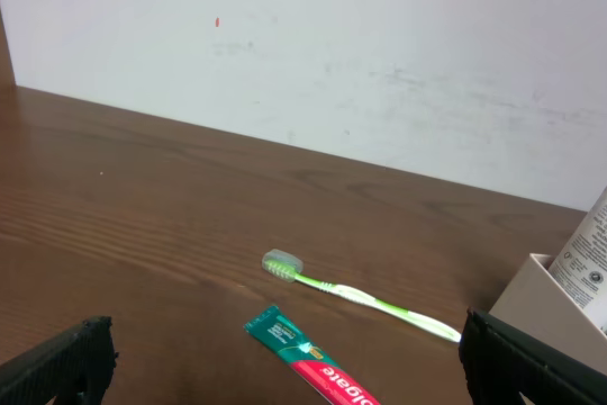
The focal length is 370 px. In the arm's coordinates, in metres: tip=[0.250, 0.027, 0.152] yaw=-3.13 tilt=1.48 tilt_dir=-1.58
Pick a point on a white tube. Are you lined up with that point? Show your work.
White tube: pixel (594, 268)
Spot straight below the gripper: below the image
Gap right in the image ~ 0.225 m
Gap up in the image ~ 0.120 m
Image right, in the arm's axes = (cos(yaw), sin(yaw)) = (cos(-3.13), sin(-3.13)) = (-1.000, -0.012)
Image up, in the arm's axes = (-sin(yaw), cos(yaw)) = (0.012, -1.000)
Move = gap right * image right + gap up * image up = 0.225 * (-1.000, -0.012) + 0.120 * (0.012, -1.000) = (-0.224, -0.123) m
New position = tip + move = (0.250, 0.027) + (-0.224, -0.123) = (0.026, -0.096) m
Length of the move = sqrt((-0.224)**2 + (-0.123)**2) = 0.256 m
Lined up (within 0.02 m)? 0.256 >= 0.02, so no
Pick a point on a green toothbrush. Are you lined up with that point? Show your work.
Green toothbrush: pixel (281, 263)
Spot straight below the gripper: below the image
Gap right in the image ~ 0.033 m
Gap up in the image ~ 0.208 m
Image right, in the arm's axes = (cos(yaw), sin(yaw)) = (cos(-3.13), sin(-3.13)) = (-1.000, -0.012)
Image up, in the arm's axes = (-sin(yaw), cos(yaw)) = (0.012, -1.000)
Move = gap right * image right + gap up * image up = 0.033 * (-1.000, -0.012) + 0.208 * (0.012, -1.000) = (-0.031, -0.208) m
New position = tip + move = (0.250, 0.027) + (-0.031, -0.208) = (0.219, -0.181) m
Length of the move = sqrt((-0.031)**2 + (-0.208)**2) = 0.210 m
Lined up (within 0.02 m)? 0.210 >= 0.02, so no
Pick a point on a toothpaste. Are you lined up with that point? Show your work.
Toothpaste: pixel (271, 327)
Spot straight below the gripper: below the image
Gap right in the image ~ 0.026 m
Gap up in the image ~ 0.132 m
Image right, in the arm's axes = (cos(yaw), sin(yaw)) = (cos(-3.13), sin(-3.13)) = (-1.000, -0.012)
Image up, in the arm's axes = (-sin(yaw), cos(yaw)) = (0.012, -1.000)
Move = gap right * image right + gap up * image up = 0.026 * (-1.000, -0.012) + 0.132 * (0.012, -1.000) = (-0.024, -0.132) m
New position = tip + move = (0.250, 0.027) + (-0.024, -0.132) = (0.226, -0.105) m
Length of the move = sqrt((-0.024)**2 + (-0.132)**2) = 0.134 m
Lined up (within 0.02 m)? 0.134 >= 0.02, so no
